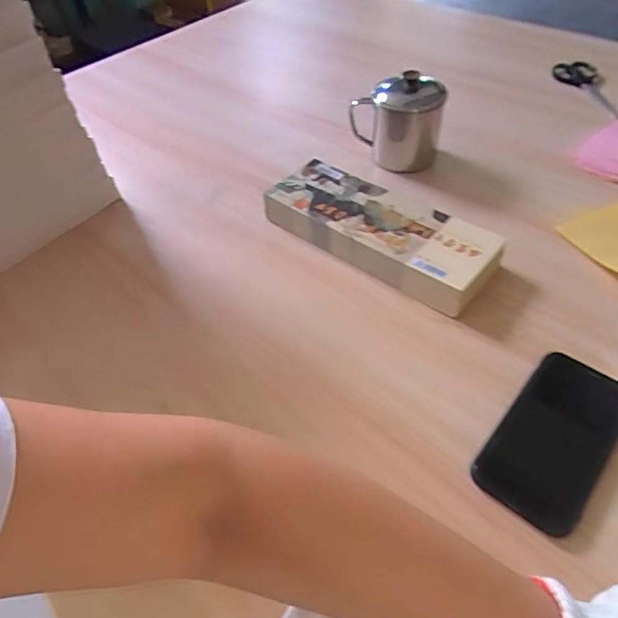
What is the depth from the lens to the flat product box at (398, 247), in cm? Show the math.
Opposite edges: (278, 182), (485, 284)
Actual size across the view ~ 26.5 cm
Size in pixels = sqrt((485 - 278)**2 + (284 - 182)**2) = 231 px
Focal length ~ 470 px
Depth = focal length * actual size / size in pixels = 470 * 26.5 / 231 = 53.9 cm
